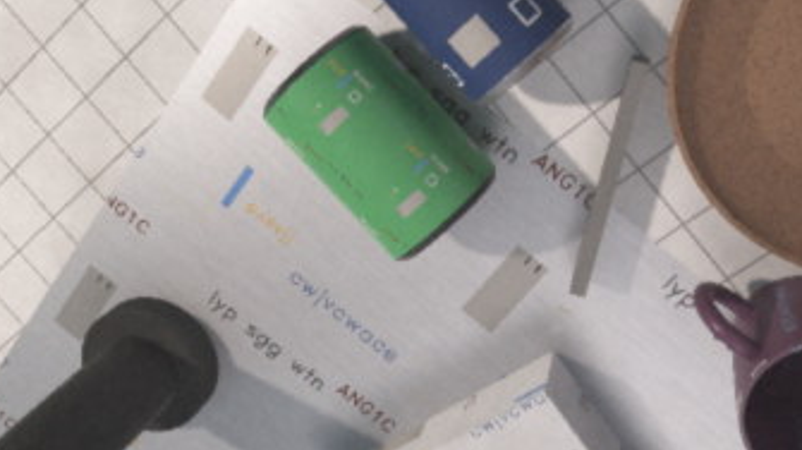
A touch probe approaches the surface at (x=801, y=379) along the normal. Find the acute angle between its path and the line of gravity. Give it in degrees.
0
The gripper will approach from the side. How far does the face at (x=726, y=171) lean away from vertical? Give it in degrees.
57
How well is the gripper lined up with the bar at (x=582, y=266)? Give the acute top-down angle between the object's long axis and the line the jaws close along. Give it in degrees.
79
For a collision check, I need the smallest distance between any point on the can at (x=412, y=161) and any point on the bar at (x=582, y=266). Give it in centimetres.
5.4
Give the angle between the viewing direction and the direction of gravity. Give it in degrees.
26
